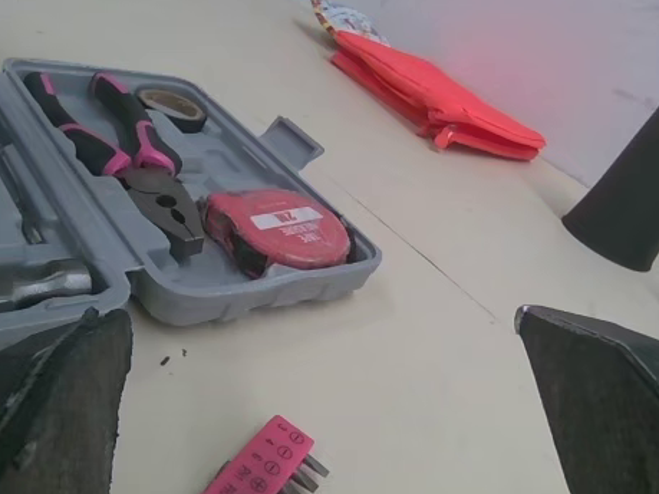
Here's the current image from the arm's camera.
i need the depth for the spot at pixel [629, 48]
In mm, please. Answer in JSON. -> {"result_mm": 653}
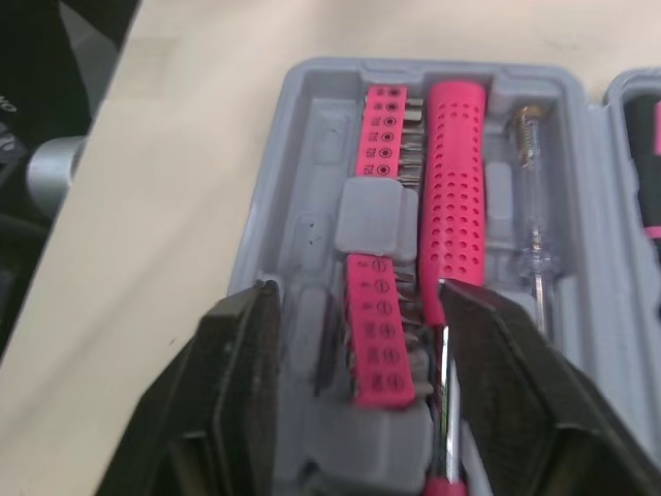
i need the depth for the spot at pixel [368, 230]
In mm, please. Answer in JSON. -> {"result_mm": 134}
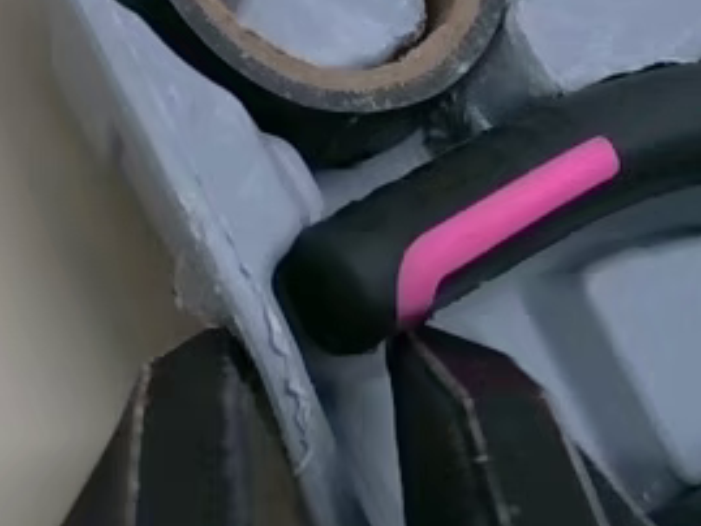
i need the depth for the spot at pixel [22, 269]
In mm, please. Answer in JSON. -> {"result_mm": 101}
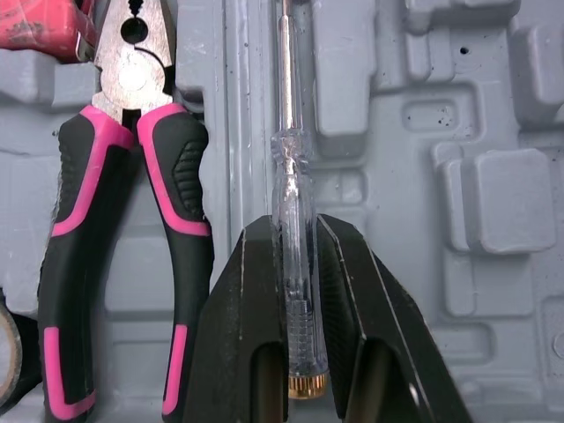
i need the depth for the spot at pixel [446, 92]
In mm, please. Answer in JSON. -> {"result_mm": 114}
